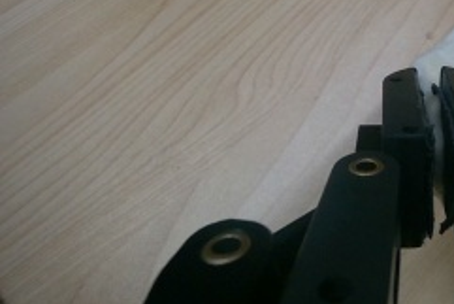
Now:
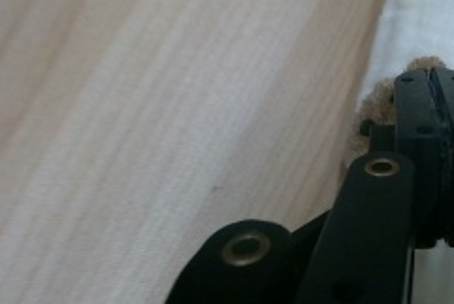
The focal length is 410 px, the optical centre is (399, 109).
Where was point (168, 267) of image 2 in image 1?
out of view
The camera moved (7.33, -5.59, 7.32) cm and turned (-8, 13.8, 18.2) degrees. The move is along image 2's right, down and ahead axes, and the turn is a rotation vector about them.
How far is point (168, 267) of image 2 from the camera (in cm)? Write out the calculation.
Same point in image 1: out of view, so can't triangulate
Depth by eye ≈ 10.8 cm
